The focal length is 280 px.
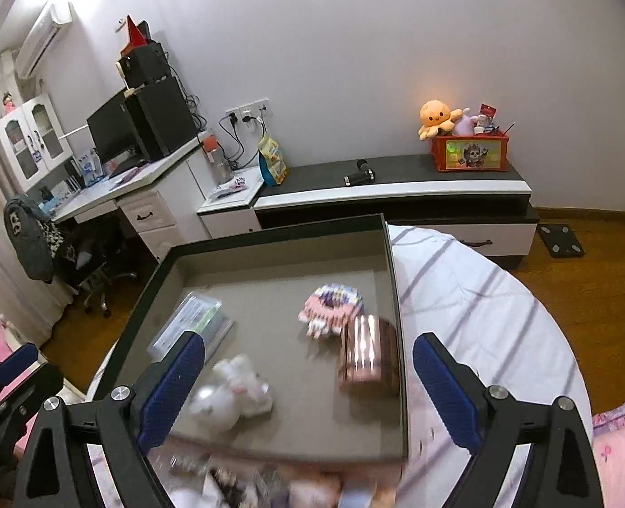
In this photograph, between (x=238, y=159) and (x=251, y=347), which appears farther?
(x=238, y=159)

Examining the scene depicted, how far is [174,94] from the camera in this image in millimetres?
1072

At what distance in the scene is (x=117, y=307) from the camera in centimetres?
153.0

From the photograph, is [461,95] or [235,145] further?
[235,145]

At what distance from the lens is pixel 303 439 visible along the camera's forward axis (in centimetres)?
17.9

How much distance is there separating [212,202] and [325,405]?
1204 mm

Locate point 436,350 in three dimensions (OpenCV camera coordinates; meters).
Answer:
(0.046, 0.036, 0.092)

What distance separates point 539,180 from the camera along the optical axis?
3.532ft

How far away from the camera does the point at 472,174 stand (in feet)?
3.161

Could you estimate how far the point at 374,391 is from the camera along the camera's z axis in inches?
6.88

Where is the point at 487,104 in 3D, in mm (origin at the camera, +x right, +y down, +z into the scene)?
(799, -681, 946)

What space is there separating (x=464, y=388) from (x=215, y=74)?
148.7 cm

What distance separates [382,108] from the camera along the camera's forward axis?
1103mm

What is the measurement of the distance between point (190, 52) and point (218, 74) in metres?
0.215

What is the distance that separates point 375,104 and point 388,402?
122.1cm

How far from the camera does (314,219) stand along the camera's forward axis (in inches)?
45.00

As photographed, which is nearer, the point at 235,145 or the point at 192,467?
the point at 192,467

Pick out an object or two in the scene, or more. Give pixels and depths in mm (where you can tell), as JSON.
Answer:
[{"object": "dark shallow box", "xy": [396, 312], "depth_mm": 196}, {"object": "white plush", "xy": [231, 391], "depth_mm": 179}, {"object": "clear green-labelled packet", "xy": [195, 319]}, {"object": "copper faceted cup", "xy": [369, 355], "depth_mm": 181}, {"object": "white striped cloth", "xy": [470, 294], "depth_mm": 239}]
